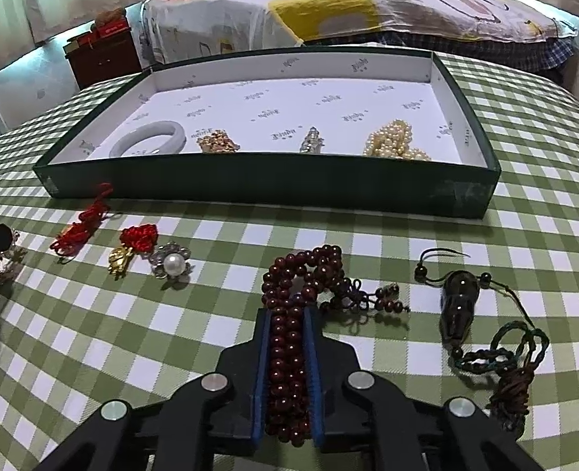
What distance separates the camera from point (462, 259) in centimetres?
14.9

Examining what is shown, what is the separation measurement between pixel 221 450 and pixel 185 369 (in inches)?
2.66

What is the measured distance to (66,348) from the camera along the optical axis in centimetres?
13.5

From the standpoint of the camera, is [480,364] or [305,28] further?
[305,28]

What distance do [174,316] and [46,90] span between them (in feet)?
8.821

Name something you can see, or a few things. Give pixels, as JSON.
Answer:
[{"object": "dark red bead strand", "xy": [291, 352]}]

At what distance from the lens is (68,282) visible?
16.6 centimetres

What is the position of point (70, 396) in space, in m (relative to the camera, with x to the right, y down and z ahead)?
(-0.104, 0.077, 0.116)

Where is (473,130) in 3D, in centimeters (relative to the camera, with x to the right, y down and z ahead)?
(11.8, -6.7, 17.8)

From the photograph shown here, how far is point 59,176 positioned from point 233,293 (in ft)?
0.586

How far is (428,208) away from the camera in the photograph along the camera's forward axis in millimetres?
168

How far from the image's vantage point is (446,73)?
0.238 m

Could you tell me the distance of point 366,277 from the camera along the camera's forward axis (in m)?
0.149

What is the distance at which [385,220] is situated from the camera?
173 mm

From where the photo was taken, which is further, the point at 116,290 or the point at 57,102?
the point at 57,102

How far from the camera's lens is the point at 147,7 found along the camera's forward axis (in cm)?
161.1

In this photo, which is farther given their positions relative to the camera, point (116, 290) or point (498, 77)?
point (498, 77)

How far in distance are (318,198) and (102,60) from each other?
2.214 m
